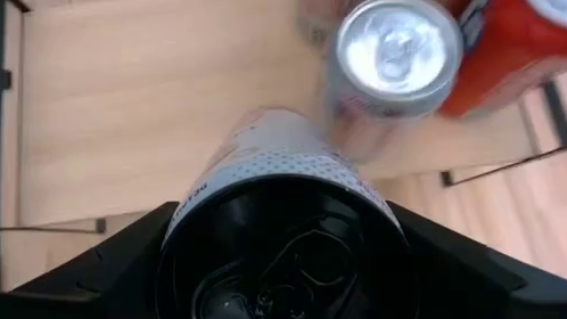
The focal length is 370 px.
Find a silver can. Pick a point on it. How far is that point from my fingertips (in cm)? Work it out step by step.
Where the fingertips would meet: at (280, 214), depth ~ 10.9 cm
Silver can: at (394, 54), depth ~ 17.5 cm
Ahead = object depth - fingertip depth = 17.5 - 10.9 = 6.6 cm
Right of the fingertips ~ 6.1 cm
Down from the fingertips ~ -6.5 cm
Distance = sqrt(ahead**2 + right**2 + down**2) = sqrt(6.6**2 + 6.1**2 + (-6.5)**2) = 11.1 cm
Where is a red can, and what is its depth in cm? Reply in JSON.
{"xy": [536, 19], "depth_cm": 17.7}
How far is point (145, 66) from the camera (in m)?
0.320
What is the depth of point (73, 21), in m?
0.335
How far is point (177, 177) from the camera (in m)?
0.295
